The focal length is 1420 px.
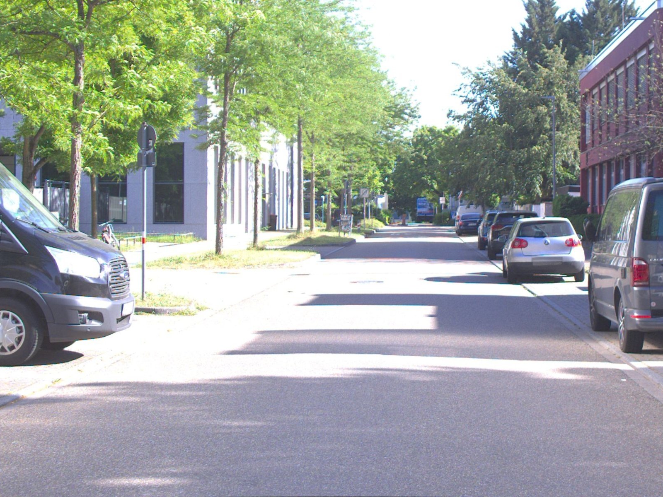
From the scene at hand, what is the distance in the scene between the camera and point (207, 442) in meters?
9.42

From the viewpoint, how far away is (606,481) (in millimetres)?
8384

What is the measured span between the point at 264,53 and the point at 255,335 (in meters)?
22.4

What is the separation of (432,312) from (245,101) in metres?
19.5

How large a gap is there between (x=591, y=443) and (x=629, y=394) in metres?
2.76

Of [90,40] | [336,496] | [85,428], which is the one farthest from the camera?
[90,40]

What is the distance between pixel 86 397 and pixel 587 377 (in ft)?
15.7

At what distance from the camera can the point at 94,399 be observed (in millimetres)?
11673

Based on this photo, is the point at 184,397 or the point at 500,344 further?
the point at 500,344

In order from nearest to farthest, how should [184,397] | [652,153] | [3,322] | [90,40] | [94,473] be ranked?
1. [94,473]
2. [184,397]
3. [3,322]
4. [90,40]
5. [652,153]

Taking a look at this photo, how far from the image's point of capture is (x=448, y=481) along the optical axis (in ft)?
26.5

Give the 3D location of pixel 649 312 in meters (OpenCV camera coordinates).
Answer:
(3.42, 0.68, 15.32)

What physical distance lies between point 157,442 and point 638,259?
25.9ft

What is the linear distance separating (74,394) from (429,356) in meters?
4.26

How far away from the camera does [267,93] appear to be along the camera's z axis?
46.3 m

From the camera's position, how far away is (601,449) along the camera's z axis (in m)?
9.35

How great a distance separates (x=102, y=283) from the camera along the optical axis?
48.4 feet

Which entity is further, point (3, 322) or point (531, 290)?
point (531, 290)

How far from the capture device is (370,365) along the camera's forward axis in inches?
553

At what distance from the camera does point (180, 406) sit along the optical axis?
11.3 meters

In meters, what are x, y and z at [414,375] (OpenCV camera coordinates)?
(0.77, 1.17, 13.18)

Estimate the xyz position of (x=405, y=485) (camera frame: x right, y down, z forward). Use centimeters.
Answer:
(41, 132, 794)

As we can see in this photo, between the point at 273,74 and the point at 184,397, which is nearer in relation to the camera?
the point at 184,397
